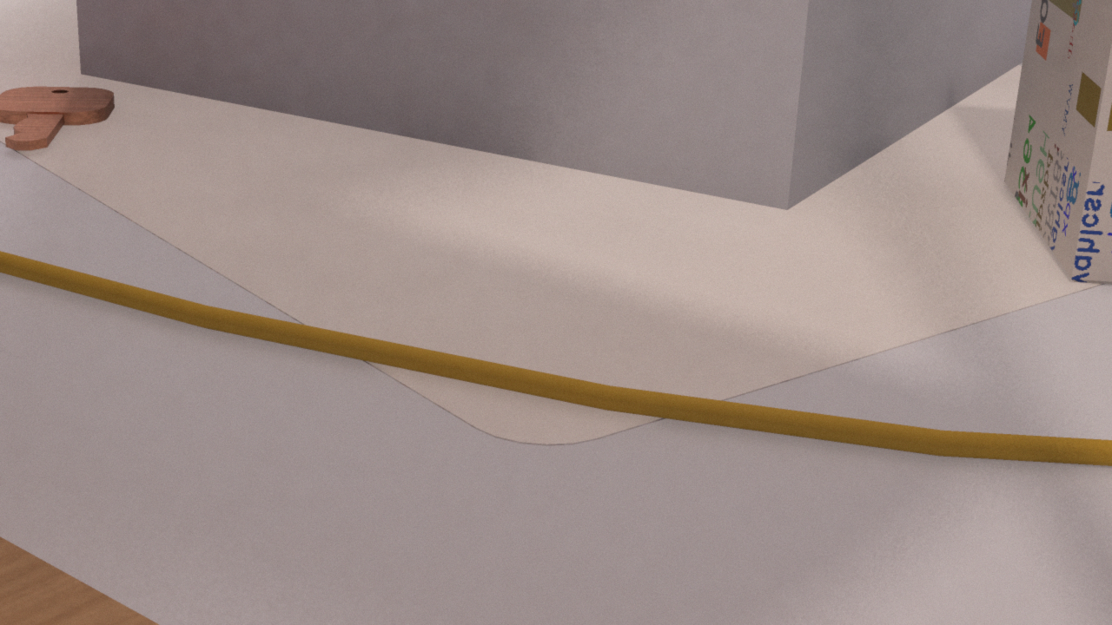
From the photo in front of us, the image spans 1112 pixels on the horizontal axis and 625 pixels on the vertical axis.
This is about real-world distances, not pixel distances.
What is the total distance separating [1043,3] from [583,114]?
100 millimetres

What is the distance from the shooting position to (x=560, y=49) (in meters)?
0.34

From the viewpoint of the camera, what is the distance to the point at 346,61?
0.37 m

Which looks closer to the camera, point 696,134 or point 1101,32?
point 1101,32

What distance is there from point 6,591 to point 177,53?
0.27m

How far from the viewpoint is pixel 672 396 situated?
0.737 ft

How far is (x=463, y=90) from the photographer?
358mm

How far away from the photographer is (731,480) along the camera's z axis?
20.8cm

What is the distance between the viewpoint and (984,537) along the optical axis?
7.74 inches

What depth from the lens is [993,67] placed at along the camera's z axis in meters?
0.46

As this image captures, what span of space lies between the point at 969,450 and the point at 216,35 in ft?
0.79

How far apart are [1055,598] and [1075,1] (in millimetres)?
157

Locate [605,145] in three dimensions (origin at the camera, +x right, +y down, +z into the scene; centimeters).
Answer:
(1.1, -3.7, 34.4)

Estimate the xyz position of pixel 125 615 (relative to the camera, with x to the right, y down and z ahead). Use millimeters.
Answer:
(-39, 27, 141)

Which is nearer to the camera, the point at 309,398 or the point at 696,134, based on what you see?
the point at 309,398

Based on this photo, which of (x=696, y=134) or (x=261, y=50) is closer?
(x=696, y=134)

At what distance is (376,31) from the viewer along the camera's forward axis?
365mm
